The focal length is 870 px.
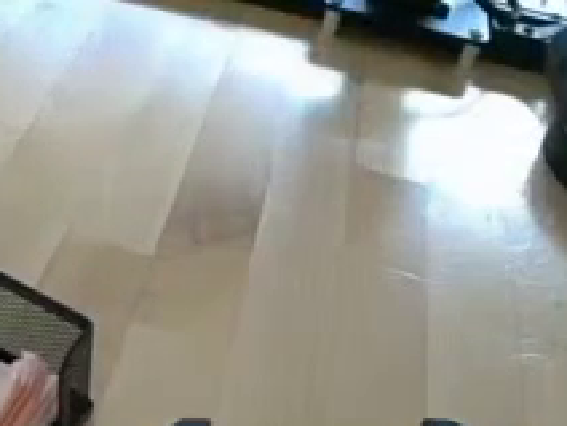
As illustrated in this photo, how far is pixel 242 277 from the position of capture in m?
0.43

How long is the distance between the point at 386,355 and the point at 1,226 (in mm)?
197

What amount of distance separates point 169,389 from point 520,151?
0.32 meters

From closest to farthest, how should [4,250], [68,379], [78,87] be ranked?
[68,379], [4,250], [78,87]

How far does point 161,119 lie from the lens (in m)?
0.53

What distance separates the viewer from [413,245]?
0.48 meters

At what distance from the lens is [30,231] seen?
420 millimetres

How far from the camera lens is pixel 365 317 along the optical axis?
425 millimetres

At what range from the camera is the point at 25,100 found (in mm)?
510

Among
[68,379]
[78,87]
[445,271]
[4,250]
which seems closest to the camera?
[68,379]

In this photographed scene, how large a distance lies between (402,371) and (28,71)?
0.30 metres

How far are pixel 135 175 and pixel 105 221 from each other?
0.04 metres

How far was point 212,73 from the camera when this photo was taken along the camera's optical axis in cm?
57.9

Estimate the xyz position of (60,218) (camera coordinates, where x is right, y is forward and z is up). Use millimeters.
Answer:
(-114, 433, -3)

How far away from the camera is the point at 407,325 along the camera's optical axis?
426mm

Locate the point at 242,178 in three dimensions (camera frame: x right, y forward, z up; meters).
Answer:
(-0.025, 0.495, 0.019)

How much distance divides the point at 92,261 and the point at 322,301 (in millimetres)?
114

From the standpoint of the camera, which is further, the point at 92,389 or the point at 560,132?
the point at 560,132

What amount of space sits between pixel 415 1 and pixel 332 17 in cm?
6.3

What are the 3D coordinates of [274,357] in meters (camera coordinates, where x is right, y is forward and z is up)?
(-0.005, 0.389, -0.066)

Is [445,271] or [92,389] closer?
[92,389]

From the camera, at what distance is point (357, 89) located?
0.60 m

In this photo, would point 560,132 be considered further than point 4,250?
Yes
